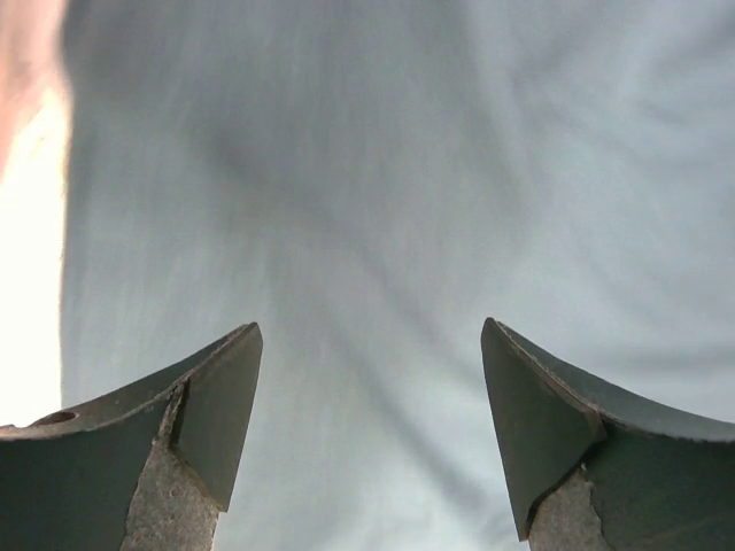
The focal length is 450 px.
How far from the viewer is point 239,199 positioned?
0.196 meters

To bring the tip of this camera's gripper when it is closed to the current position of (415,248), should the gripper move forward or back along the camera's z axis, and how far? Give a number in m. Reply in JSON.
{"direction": "forward", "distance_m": 0.076}

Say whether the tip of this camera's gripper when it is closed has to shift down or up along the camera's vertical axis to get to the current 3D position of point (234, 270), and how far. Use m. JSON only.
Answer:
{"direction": "up", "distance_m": 0.022}

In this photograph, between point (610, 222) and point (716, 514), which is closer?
point (716, 514)

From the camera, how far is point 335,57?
18.4 cm

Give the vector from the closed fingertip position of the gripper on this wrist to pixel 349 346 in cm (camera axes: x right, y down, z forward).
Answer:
(-1.1, 1.8, 8.9)

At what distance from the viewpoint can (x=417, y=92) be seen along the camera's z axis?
0.646 feet

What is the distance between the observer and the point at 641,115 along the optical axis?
0.749 feet

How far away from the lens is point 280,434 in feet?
0.817

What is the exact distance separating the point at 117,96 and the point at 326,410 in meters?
0.179

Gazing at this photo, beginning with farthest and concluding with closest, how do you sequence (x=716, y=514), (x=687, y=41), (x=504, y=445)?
(x=687, y=41)
(x=504, y=445)
(x=716, y=514)

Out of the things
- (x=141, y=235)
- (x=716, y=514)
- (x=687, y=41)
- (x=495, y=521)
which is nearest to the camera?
(x=716, y=514)

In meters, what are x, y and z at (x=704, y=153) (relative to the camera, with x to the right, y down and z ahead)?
(0.184, -0.069, 0.247)

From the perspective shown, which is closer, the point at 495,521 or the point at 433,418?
the point at 433,418

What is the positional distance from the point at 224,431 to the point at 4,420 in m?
0.166

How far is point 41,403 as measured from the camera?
0.208 meters

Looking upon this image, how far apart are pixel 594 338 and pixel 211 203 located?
0.772 ft

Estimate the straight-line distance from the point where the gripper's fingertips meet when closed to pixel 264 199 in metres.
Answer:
0.086

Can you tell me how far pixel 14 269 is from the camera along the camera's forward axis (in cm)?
18.4

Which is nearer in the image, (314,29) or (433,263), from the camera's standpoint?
(314,29)

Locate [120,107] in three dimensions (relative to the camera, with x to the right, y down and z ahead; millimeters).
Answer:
(-98, -66, 172)

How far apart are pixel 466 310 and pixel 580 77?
12.8 cm

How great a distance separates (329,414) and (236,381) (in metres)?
0.139

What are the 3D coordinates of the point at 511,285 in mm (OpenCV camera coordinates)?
(76, 4, 248)

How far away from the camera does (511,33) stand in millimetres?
197

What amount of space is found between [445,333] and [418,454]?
0.281 feet

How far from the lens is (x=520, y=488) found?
4.31 inches
